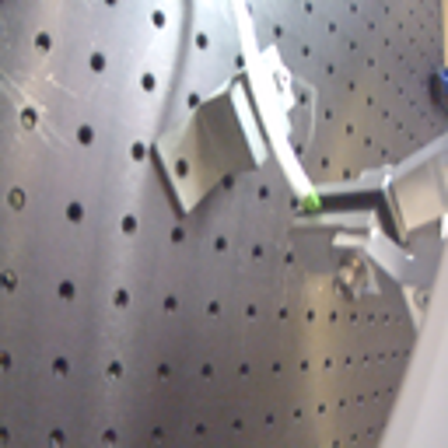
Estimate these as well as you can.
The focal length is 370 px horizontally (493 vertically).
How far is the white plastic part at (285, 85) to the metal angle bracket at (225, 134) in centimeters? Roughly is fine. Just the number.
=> 5
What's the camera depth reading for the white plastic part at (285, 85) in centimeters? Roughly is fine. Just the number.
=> 20
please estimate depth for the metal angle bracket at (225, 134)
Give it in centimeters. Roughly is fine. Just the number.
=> 17
